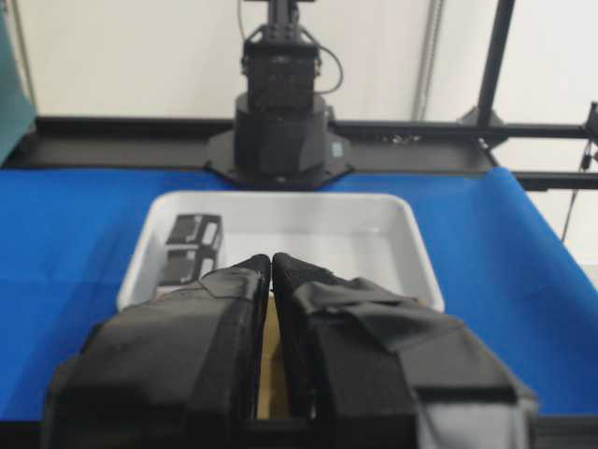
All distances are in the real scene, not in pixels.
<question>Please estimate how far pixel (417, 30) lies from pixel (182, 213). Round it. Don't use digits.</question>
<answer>eighty-two centimetres</answer>
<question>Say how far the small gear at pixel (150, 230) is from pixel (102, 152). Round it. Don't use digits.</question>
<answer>small gear not found</answer>
